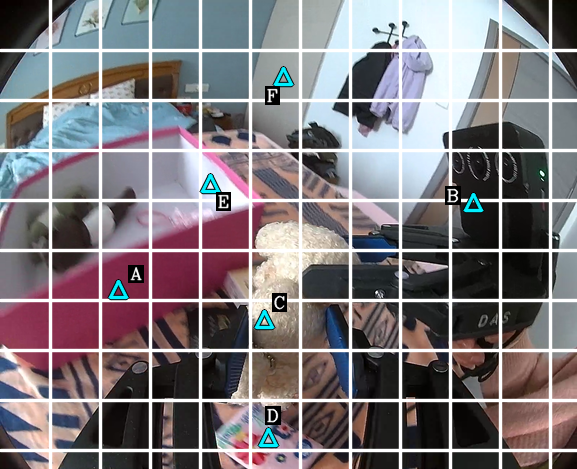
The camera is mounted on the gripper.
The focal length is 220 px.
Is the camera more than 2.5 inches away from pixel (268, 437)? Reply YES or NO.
YES.
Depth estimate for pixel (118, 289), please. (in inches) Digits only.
5.2
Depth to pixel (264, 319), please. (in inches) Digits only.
4.3
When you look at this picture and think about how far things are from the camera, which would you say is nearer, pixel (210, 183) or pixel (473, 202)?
pixel (473, 202)
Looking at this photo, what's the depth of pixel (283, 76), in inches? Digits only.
62.0
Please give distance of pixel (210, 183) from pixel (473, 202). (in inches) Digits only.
10.9
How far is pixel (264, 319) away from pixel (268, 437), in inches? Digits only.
4.3
